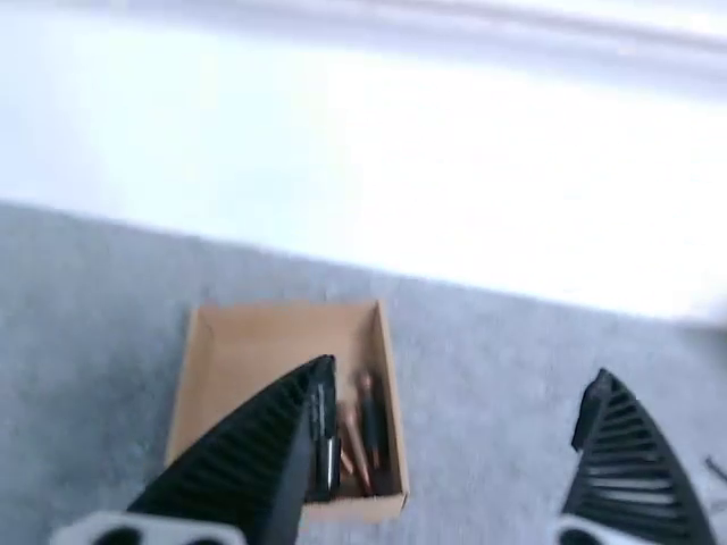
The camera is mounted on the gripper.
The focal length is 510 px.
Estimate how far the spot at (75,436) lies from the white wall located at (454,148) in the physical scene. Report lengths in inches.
14.0 in
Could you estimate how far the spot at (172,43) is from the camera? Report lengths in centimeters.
36.3 cm
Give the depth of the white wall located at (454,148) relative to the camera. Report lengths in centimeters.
38.8 cm
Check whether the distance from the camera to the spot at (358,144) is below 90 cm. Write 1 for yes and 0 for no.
1
